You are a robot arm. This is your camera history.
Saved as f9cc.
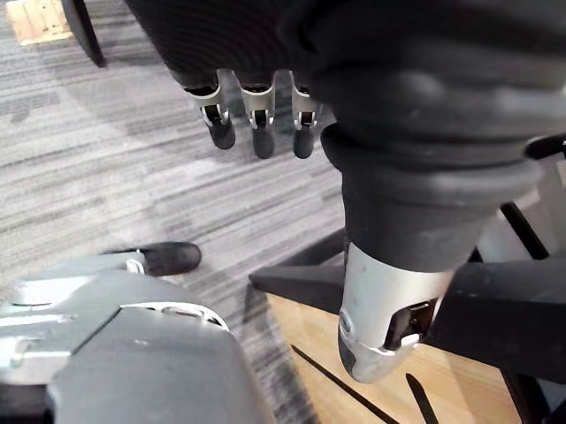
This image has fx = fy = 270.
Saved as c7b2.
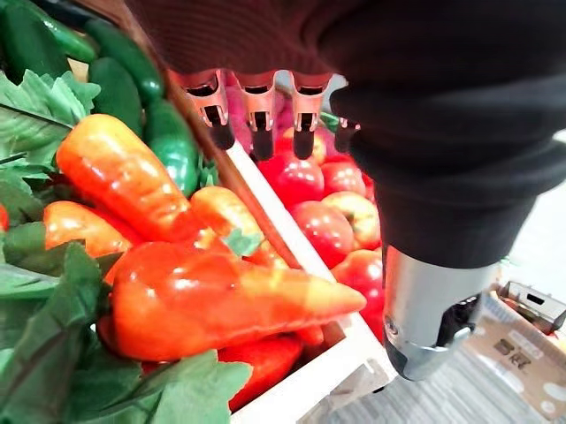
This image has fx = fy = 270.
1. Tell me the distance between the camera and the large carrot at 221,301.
9.5 cm
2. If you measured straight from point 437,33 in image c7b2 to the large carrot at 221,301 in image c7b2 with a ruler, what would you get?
9.2 cm
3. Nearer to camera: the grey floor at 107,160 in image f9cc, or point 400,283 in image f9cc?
Point 400,283 in image f9cc
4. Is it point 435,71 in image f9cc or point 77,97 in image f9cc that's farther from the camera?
Point 77,97 in image f9cc
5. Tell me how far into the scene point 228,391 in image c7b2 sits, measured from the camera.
8.2 cm
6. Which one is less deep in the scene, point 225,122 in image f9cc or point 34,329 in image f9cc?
Point 34,329 in image f9cc
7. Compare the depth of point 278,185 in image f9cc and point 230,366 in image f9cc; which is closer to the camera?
Point 230,366 in image f9cc
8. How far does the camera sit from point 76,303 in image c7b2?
6.5 cm
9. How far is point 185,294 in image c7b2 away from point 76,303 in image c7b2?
2.9 cm
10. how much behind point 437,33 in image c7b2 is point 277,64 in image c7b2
4.1 cm
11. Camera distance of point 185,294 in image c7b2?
8.7 cm
